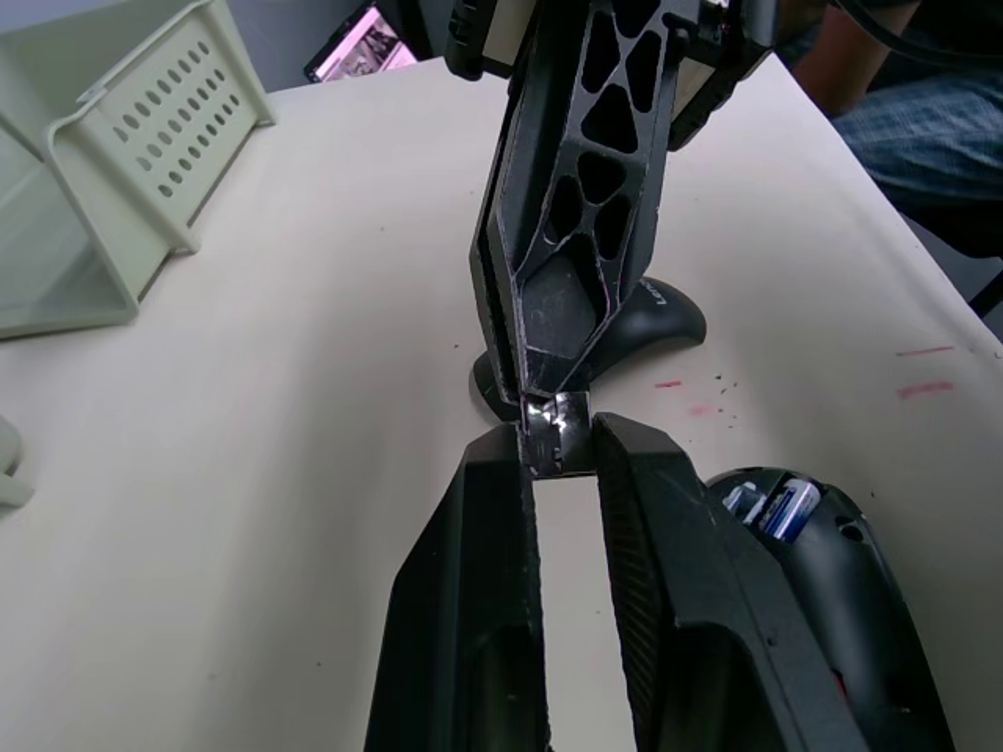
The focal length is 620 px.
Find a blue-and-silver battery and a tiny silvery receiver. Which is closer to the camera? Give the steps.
Blue-and-silver battery: at (771, 503), depth ≈ 20.2 cm
Tiny silvery receiver: at (550, 434), depth ≈ 9.6 cm
Compare the depths: 9.6 < 20.2
Closer to the camera: tiny silvery receiver
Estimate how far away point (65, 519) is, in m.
0.305
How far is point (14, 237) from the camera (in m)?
0.535
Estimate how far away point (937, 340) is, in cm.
25.7
